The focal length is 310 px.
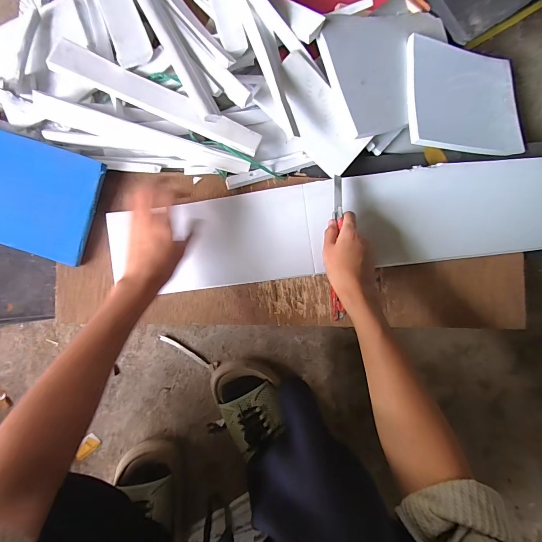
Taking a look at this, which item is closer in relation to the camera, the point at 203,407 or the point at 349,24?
the point at 349,24

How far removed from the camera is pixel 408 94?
1.523 ft

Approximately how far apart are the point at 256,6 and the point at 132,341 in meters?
0.533

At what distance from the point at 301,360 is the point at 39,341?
437mm

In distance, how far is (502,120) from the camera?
1.655ft

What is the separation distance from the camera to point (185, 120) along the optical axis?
0.433 meters

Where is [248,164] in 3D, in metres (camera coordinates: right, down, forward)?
(-0.033, -0.156, 0.461)

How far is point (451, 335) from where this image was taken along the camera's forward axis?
0.555 meters

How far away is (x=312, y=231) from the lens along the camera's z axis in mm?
463

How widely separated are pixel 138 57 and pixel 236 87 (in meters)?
0.138

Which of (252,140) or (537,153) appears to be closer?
(252,140)

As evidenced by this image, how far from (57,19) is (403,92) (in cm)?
52.6

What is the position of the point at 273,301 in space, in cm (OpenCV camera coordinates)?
(0.3, 4.6, 47.4)

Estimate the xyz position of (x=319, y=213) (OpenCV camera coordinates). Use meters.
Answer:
(0.072, -0.085, 0.460)

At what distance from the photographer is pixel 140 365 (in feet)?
1.721

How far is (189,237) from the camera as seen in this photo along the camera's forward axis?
411 millimetres

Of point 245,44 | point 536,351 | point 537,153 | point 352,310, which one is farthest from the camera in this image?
point 536,351

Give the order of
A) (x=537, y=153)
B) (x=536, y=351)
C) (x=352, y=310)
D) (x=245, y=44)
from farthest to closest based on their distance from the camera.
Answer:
(x=536, y=351)
(x=537, y=153)
(x=245, y=44)
(x=352, y=310)

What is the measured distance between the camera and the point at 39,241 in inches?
17.92

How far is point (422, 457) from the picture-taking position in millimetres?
280

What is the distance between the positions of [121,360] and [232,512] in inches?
12.06

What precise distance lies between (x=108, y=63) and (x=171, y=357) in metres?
0.435
